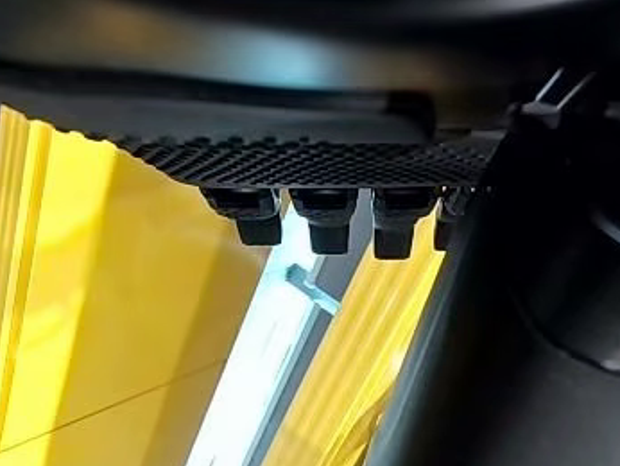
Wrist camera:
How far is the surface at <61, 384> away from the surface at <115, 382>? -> About 9.1 cm
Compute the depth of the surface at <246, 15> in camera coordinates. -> About 5.0 cm
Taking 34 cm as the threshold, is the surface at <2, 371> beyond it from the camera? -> Yes
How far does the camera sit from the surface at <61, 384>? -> About 72.3 cm
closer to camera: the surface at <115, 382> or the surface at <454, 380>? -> The surface at <454, 380>
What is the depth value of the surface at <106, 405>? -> About 81.1 cm
